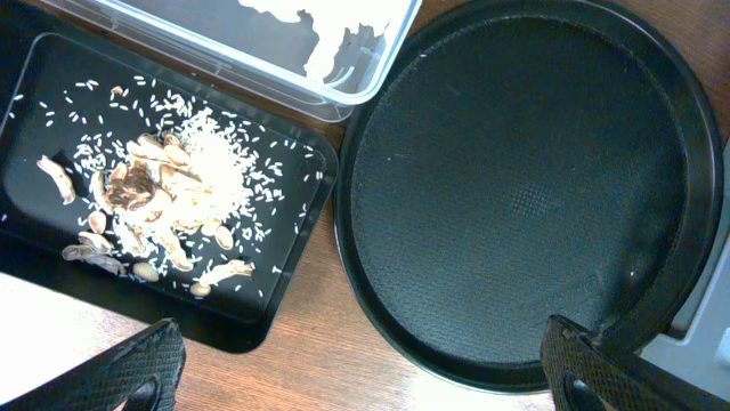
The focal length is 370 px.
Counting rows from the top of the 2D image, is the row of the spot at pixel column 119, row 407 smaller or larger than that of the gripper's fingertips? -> Larger.
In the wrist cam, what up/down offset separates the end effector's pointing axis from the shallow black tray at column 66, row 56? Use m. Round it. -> Up: 0.05 m.
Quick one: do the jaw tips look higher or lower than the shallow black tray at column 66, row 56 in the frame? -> Lower.
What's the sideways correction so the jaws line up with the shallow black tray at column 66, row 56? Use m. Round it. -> Left: 0.24 m.
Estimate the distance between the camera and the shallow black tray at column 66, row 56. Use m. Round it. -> 0.29 m.
